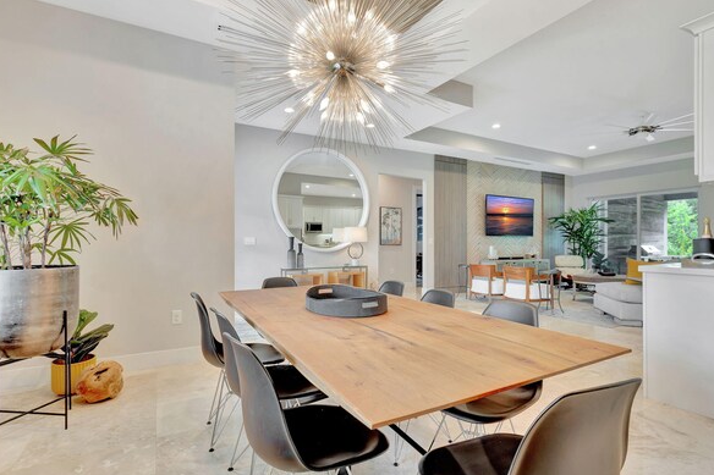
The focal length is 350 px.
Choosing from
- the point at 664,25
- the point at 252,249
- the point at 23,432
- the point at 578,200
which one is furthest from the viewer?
the point at 578,200

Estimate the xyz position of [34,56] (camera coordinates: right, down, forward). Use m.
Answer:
(-2.34, -1.31, 2.61)

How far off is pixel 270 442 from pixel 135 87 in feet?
10.0

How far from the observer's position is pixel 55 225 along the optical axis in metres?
2.33

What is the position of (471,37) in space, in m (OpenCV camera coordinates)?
(0.92, -1.60, 2.80)

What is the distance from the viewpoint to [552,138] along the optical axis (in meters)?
6.39

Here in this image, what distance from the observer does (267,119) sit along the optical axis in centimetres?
459

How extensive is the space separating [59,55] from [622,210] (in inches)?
387

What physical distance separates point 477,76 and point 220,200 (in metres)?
3.09

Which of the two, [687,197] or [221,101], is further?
[687,197]

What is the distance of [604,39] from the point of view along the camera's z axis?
10.5 feet

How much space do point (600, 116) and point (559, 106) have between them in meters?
0.91

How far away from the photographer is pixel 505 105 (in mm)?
4804

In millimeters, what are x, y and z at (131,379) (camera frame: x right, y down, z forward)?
(-1710, 1079, 2697)

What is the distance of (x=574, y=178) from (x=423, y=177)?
4.82m

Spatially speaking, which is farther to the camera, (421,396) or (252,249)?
(252,249)

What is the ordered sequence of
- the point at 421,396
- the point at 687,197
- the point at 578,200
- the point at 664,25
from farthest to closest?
1. the point at 578,200
2. the point at 687,197
3. the point at 664,25
4. the point at 421,396

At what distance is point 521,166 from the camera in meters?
7.78

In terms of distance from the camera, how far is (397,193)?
24.4 feet

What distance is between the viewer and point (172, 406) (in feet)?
7.42

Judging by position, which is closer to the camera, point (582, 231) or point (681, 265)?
point (681, 265)

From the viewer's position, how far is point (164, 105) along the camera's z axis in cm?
301

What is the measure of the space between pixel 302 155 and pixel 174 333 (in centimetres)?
317
